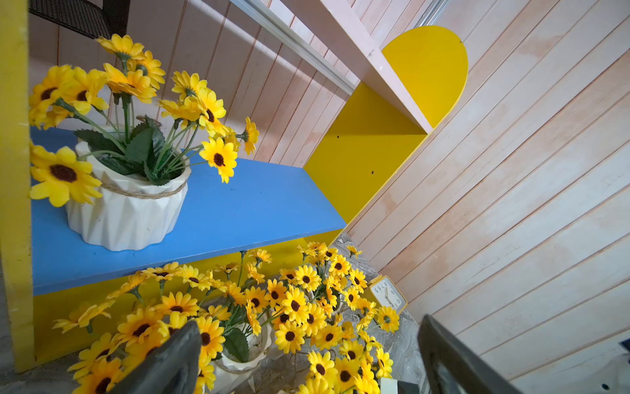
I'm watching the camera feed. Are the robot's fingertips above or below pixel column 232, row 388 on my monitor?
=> above
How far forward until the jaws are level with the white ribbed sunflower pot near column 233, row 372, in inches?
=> 3.3 in
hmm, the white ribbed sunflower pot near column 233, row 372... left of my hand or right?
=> left
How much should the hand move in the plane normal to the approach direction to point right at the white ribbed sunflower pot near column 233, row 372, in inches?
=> left: 3.5 in and down: 7.8 in
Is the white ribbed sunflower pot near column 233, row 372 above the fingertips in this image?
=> no
